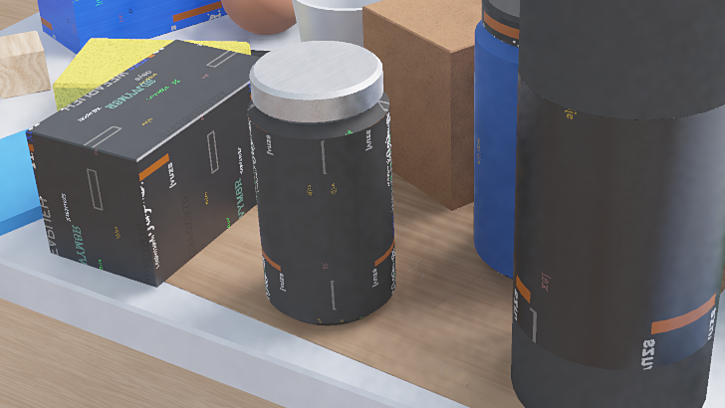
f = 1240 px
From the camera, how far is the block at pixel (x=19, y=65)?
82.9 cm
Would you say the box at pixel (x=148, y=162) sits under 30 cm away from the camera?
Nope
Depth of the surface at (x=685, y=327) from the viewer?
49.8 cm
